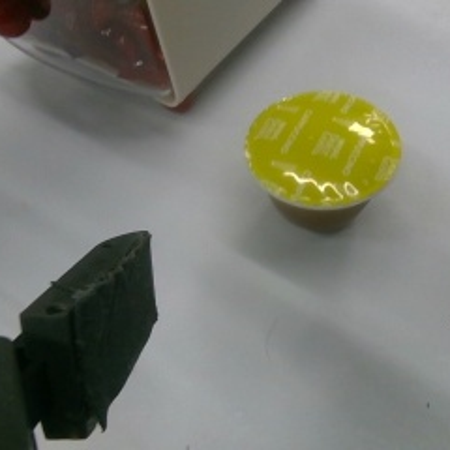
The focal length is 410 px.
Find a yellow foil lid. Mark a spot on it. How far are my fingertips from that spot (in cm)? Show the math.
Where the fingertips would meet: pixel (299, 248), depth: about 11.2 cm
Yellow foil lid: pixel (321, 139), depth: about 13.8 cm
Ahead = object depth - fingertip depth = 13.8 - 11.2 = 2.6 cm
Right of the fingertips: about 0.9 cm
Down from the fingertips: about -3.5 cm
Distance = sqrt(ahead^2 + right^2 + down^2) = sqrt(2.6^2 + 0.9^2 + (-3.5)^2) = 4.5 cm
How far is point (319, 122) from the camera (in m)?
0.142
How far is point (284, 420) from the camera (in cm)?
12.9
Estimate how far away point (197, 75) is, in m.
0.183
